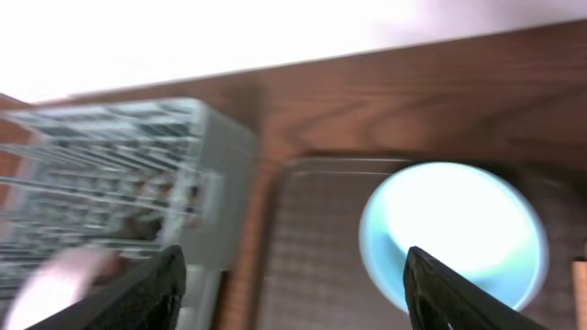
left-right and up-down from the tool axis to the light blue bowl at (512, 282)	Right by 156 millimetres / down by 91 millimetres.
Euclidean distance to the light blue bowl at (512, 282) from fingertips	199 millimetres.
